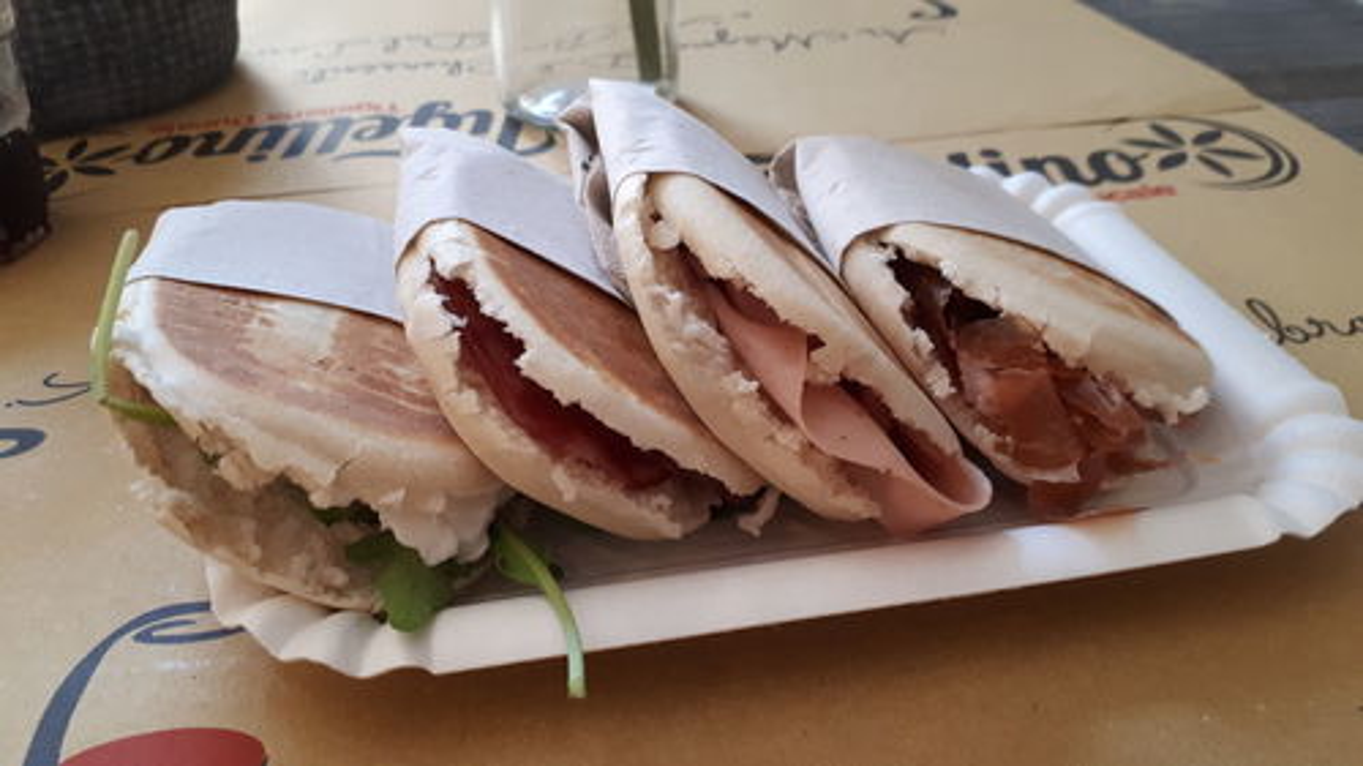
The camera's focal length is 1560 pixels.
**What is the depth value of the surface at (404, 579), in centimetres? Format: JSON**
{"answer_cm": 32.4}

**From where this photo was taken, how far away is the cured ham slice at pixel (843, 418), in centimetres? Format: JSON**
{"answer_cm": 33.7}

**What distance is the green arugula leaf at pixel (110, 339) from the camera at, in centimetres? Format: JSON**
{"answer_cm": 33.0}

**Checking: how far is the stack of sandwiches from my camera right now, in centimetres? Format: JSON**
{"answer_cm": 33.4}

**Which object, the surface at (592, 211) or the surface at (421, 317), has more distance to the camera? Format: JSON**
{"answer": "surface at (592, 211)"}

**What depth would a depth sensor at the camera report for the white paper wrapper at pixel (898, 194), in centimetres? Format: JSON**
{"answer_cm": 36.9}

